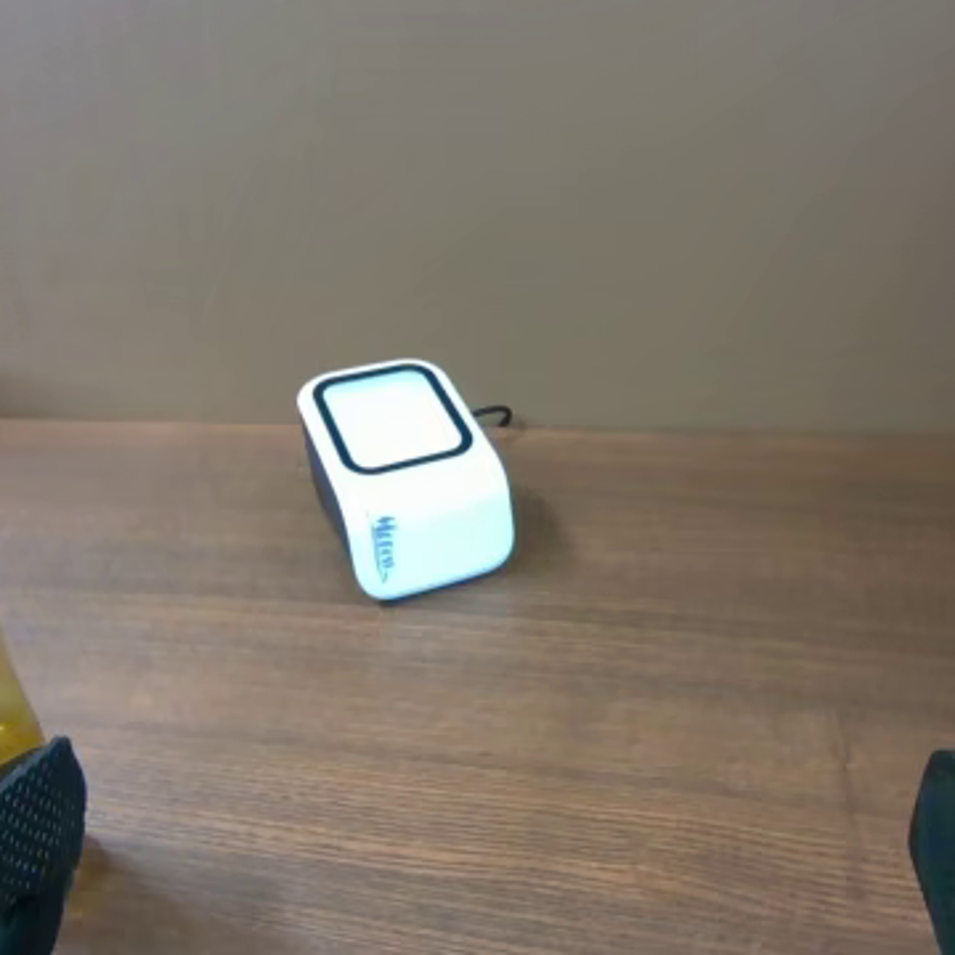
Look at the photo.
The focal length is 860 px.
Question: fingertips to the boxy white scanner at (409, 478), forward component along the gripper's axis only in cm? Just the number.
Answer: 32.8

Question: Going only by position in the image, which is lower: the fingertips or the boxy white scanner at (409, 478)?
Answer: the fingertips

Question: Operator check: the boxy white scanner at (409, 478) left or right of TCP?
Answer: left

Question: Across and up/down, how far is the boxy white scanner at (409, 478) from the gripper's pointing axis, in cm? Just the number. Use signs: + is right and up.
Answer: [-4.7, -11.3]

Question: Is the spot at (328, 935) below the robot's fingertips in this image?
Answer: yes

